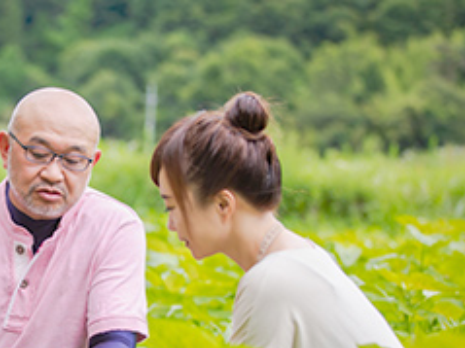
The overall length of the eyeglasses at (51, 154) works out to 0.17 meters.
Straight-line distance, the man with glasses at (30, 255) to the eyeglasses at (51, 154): 0.23 meters.
